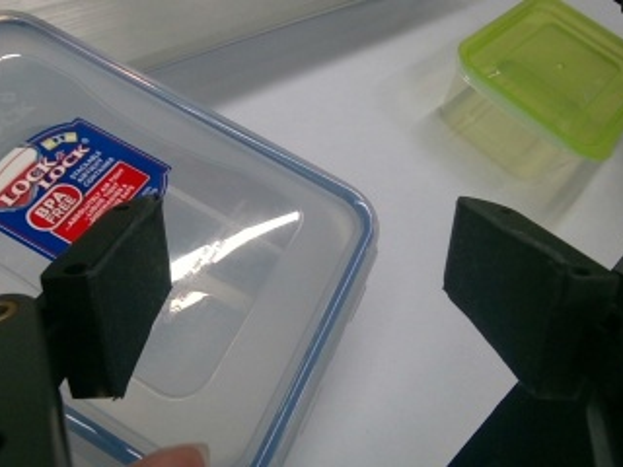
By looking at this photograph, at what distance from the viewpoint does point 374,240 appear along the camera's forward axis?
24.6cm

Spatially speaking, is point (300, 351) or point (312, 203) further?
point (312, 203)

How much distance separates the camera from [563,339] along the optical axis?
78 millimetres

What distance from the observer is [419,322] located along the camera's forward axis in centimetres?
22.7

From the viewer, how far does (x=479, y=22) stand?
405 millimetres

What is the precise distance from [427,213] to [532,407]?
118 mm

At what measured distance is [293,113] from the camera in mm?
281

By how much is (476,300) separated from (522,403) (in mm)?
158

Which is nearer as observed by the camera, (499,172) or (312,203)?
(312,203)

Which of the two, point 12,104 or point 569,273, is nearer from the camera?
point 569,273

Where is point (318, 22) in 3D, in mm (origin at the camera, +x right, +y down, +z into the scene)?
(5, -169, 338)

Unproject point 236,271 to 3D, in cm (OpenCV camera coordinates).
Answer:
(-3.9, 1.9, 21.4)

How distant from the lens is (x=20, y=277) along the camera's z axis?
0.184 meters

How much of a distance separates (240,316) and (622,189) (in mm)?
301

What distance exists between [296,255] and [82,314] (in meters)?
0.159

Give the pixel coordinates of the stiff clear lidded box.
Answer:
[219,232]

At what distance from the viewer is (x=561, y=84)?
29.1cm

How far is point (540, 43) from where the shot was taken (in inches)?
12.30
